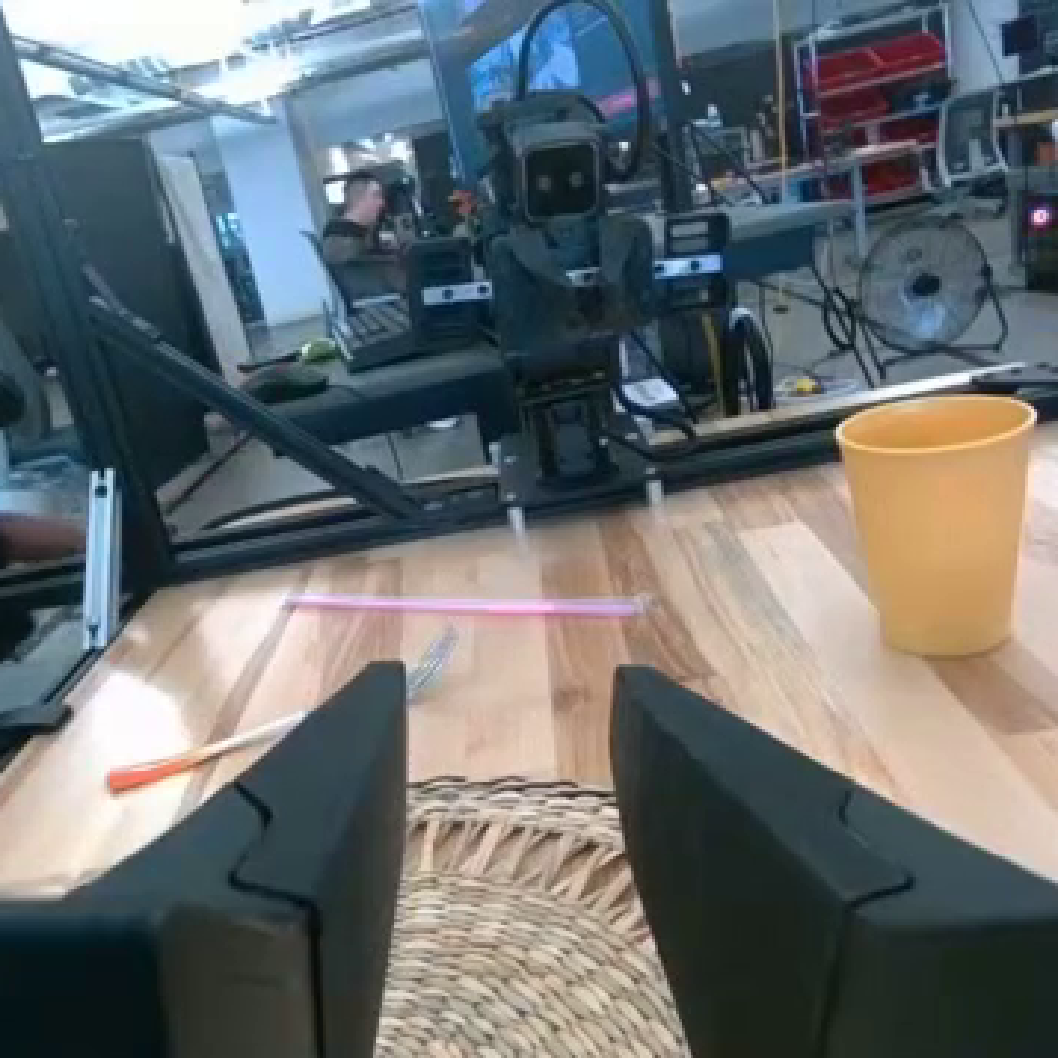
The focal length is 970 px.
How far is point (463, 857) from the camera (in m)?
0.372
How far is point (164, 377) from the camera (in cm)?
74.3
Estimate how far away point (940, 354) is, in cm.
348.5
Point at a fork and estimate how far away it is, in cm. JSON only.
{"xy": [152, 772], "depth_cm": 49.8}
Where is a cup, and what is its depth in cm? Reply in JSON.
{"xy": [935, 454], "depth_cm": 39.4}
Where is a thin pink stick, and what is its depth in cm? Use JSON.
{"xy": [413, 606], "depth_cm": 63.2}
